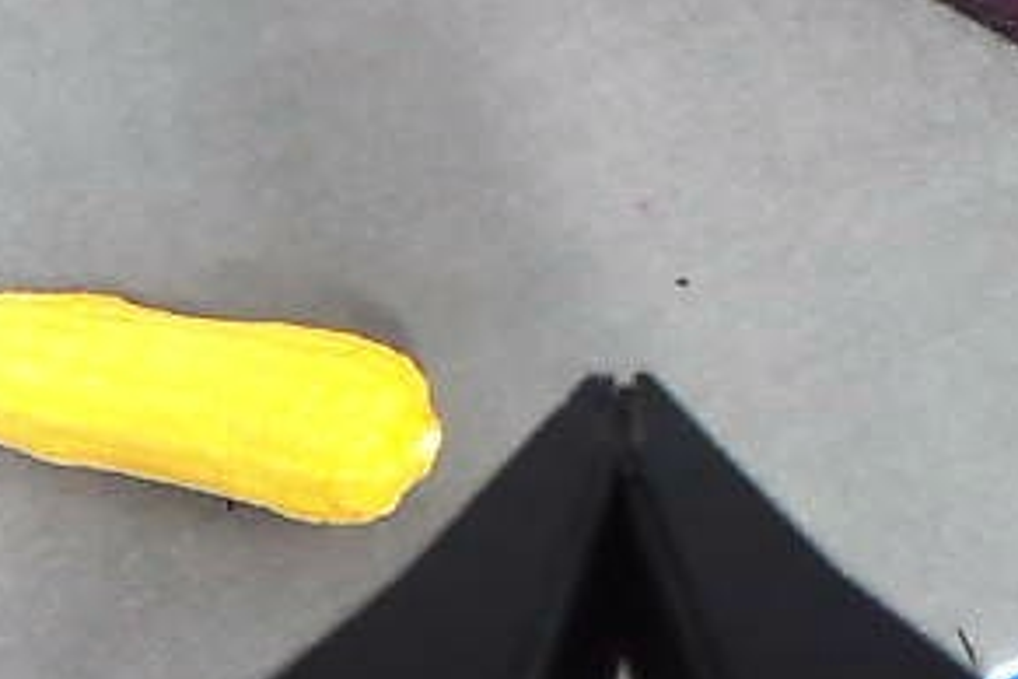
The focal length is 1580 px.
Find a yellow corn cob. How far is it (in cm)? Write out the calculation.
Location: (173, 404)
Edge pixels: (158, 486), (184, 313)
Apparent size = √((184 − 158)² + (486 − 313)²) = 175 px
True size ≈ 4.1 cm
Distance = focal length × true size ÷ apparent size = 1580 × 4.1 ÷ 175 = 37.0 cm
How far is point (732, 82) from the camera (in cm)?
46.1
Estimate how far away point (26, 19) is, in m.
0.465
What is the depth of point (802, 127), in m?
0.456
